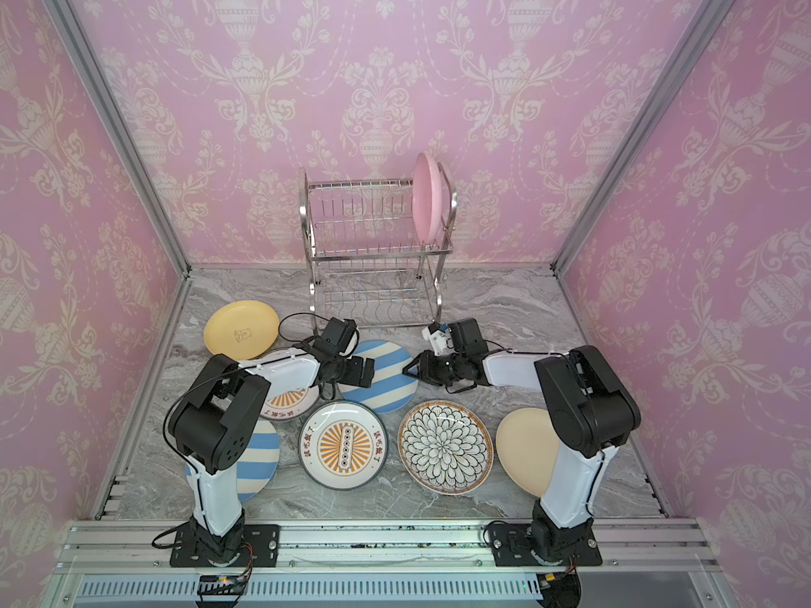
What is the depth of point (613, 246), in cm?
103.0
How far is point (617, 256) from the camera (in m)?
1.02
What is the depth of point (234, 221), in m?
1.15
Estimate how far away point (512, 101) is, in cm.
88.0
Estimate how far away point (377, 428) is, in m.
0.89
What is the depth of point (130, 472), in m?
0.86
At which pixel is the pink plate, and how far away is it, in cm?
(431, 197), 76.2 cm
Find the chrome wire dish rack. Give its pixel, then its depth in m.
(367, 268), 1.239 m
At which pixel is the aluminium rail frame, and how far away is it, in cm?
(379, 564), 73.7 cm
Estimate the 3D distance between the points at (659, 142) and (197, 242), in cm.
123.4
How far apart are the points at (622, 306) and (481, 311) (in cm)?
34.1
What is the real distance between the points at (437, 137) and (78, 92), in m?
0.78
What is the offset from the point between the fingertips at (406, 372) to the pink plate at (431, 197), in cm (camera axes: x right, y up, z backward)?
1.7, 37.9, 22.0
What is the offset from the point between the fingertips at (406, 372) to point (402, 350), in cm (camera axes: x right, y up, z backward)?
-0.6, 5.1, -4.6
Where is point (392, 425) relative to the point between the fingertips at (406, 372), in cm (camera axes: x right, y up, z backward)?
-4.4, -11.0, 7.2
